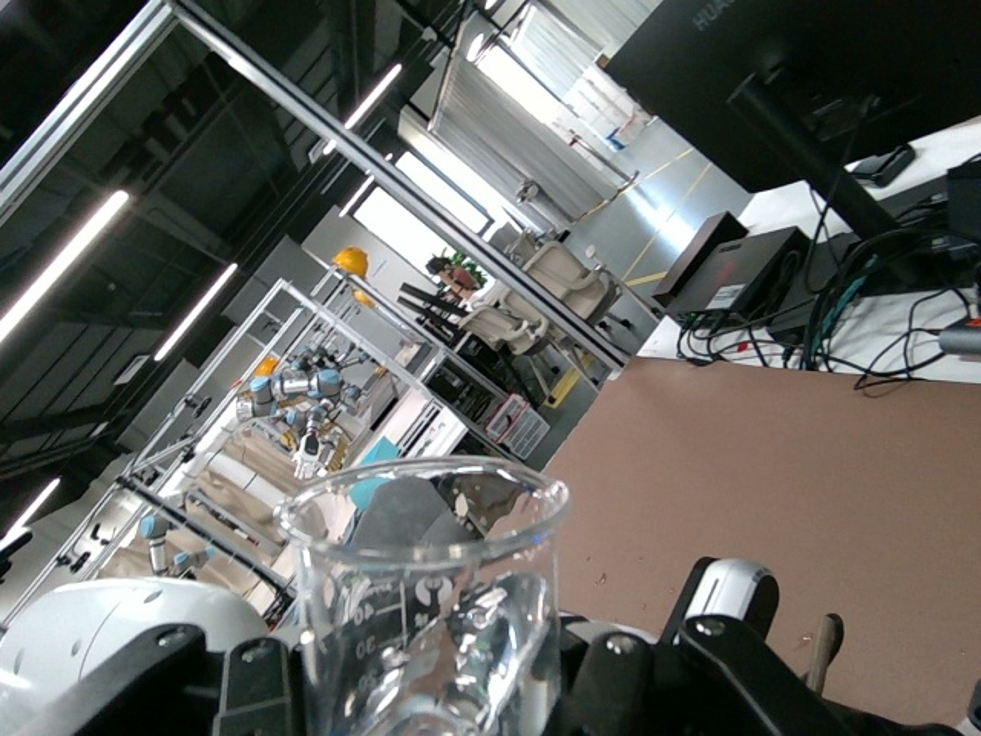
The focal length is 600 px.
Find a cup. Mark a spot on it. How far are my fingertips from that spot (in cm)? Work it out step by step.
Where the fingertips would meet: pixel (454, 586), depth ≈ 16.4 cm
Cup: pixel (431, 609), depth ≈ 9.7 cm
Forward = object depth - fingertip depth = 9.7 - 16.4 = -6.7 cm
Right of the fingertips ≈ 0.1 cm
Down from the fingertips ≈ -2.0 cm
Straight-line distance = √(forward² + right² + down²) = √((-6.7)² + 0.1² + (-2.0)²) = 7.0 cm
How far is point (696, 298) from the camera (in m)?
1.116
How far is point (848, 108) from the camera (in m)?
0.679
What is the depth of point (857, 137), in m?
0.707
